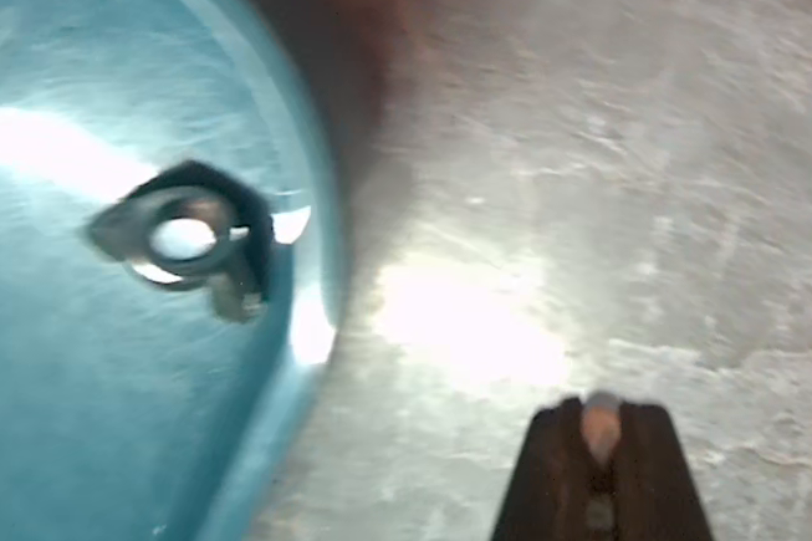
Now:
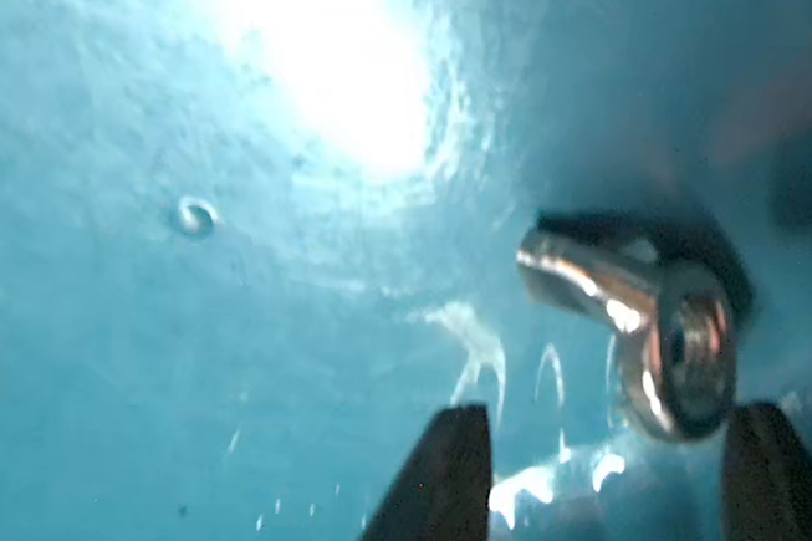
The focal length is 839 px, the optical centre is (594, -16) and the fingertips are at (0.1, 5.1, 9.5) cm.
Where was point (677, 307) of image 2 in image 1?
[149, 228]
